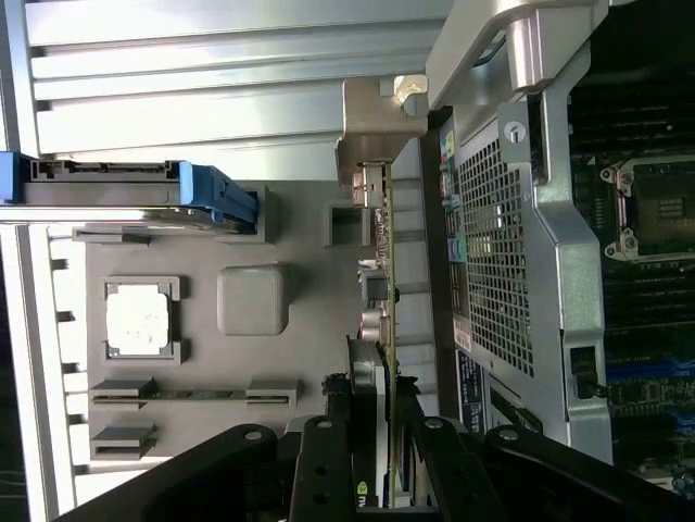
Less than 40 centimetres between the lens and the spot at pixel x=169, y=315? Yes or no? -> yes
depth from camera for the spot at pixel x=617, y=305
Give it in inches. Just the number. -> 12.2
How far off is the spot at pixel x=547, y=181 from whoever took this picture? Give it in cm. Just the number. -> 17.3
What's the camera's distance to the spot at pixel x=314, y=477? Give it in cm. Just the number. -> 8.2
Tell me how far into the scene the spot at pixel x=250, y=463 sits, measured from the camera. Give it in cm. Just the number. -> 9.5
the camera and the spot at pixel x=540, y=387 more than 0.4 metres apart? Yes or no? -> no
